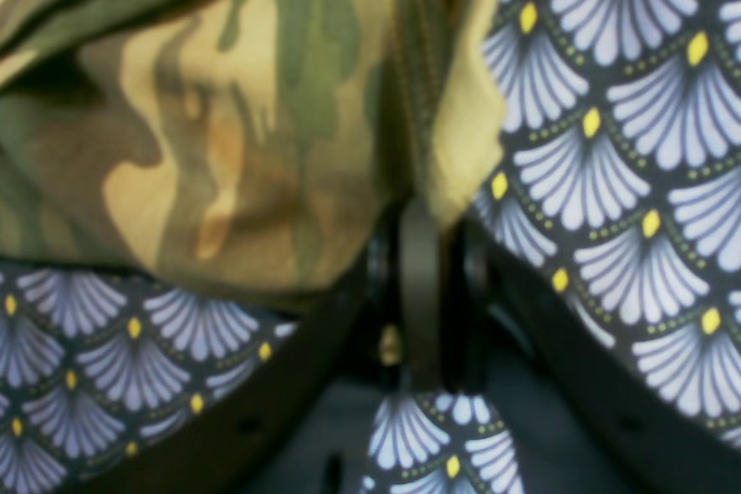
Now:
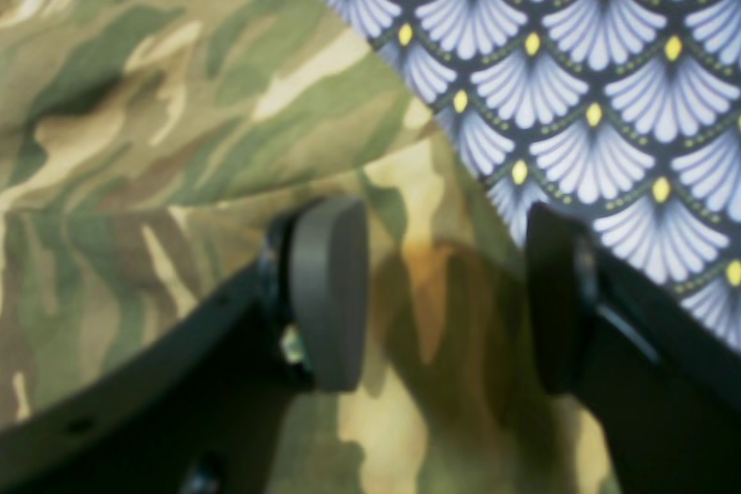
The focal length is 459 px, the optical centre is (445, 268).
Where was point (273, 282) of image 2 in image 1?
on the gripper
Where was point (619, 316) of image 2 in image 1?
on the gripper
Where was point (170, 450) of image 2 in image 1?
on the gripper
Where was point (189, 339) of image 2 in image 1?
on the gripper
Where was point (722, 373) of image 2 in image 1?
on the gripper
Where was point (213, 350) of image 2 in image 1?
on the gripper
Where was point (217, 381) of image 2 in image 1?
on the gripper
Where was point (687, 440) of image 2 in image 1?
on the gripper
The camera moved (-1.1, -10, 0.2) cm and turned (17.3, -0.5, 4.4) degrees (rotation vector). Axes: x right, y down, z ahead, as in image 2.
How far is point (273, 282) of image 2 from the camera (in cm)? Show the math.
Match in image 1: it moves with the camera, so can't triangulate
Estimated depth: about 8.2 cm
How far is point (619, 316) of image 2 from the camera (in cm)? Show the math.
Match in image 1: it moves with the camera, so can't triangulate
Estimated depth: about 7.7 cm
